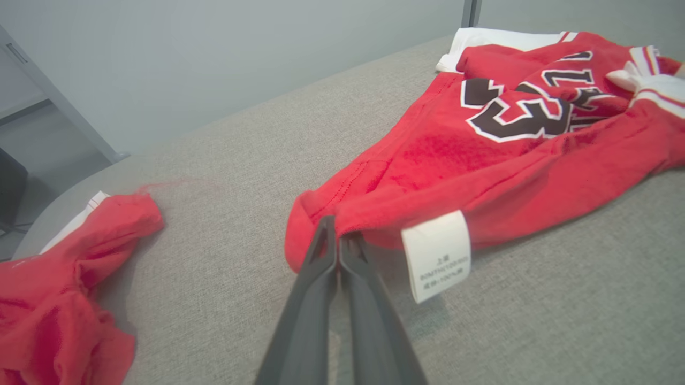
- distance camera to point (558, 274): 6 in.
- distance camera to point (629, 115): 7 in.
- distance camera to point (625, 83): 7 in.
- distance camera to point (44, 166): 47 in.
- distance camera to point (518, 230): 6 in.
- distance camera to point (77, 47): 18 in.
